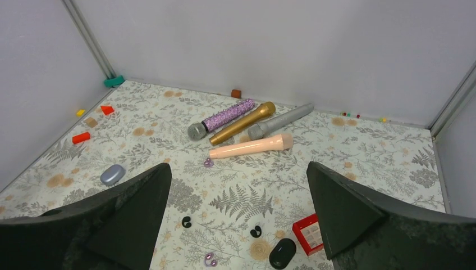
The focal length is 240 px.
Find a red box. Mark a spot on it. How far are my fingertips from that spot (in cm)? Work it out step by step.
Where the fingertips would meet: pixel (238, 167), depth ~ 14.9 cm
Red box: pixel (306, 222), depth ~ 53.3 cm
Forward = object depth - fingertip depth = 53.3 - 14.9 = 38.4 cm
Right of the fingertips ~ 14.7 cm
Down from the fingertips ~ 16.8 cm
Straight-line distance = sqrt(forward**2 + right**2 + down**2) = sqrt(38.4**2 + 14.7**2 + 16.8**2) = 44.4 cm
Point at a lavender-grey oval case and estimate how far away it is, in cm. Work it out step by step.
Location: (114, 172)
Edges: (104, 183), (121, 166)
Size in the image = sqrt((121 - 104)**2 + (183 - 166)**2) = 24 px
Actual size ~ 6.3 cm
Depth = focal length * actual size / size in the image = 240 * 6.3 / 24 = 63.0 cm
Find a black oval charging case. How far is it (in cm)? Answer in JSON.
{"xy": [283, 252], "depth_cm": 49.0}
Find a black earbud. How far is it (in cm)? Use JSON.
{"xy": [253, 232], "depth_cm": 54.2}
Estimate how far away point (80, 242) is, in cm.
6.6
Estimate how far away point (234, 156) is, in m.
0.695
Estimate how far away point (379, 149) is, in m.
0.665
